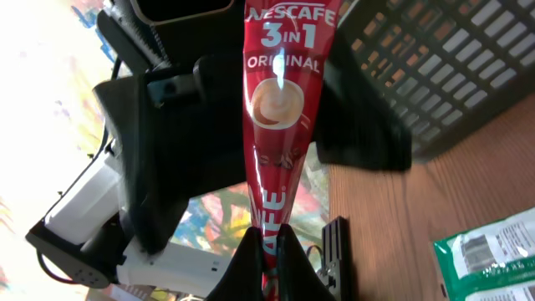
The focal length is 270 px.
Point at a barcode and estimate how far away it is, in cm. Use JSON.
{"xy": [478, 255], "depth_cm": 29.7}
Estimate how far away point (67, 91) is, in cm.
100.5
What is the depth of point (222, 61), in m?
0.129
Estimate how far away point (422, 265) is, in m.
0.370
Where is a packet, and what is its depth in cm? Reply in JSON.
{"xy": [290, 28], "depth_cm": 8.7}
